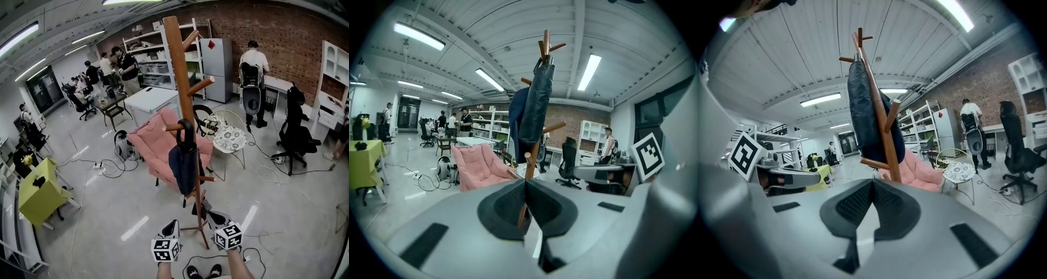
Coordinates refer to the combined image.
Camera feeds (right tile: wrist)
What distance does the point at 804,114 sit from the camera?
257.0 centimetres

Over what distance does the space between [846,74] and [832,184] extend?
2625mm

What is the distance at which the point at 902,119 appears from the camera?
349.0cm

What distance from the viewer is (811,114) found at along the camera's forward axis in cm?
276.7

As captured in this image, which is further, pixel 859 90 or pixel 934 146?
pixel 934 146

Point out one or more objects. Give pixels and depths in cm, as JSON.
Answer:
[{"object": "pole", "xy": [886, 142], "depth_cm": 21.3}, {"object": "umbrella", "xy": [864, 109], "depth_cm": 20.5}]

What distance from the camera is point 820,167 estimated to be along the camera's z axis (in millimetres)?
1563

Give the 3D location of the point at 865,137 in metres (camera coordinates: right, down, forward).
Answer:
(-0.019, -0.002, 0.207)

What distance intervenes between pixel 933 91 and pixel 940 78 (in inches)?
23.55

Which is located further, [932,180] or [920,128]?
[920,128]

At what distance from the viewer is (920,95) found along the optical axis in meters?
2.791

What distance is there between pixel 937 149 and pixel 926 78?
2.440 m

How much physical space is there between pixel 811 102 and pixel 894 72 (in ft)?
7.470

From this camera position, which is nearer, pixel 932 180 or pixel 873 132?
pixel 873 132

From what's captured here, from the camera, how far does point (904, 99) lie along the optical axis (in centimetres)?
302.4

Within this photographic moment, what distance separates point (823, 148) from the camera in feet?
12.178

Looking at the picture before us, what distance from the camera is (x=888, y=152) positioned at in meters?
0.212

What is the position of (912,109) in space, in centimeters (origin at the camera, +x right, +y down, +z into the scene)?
(171.4, -124.5, 320.8)
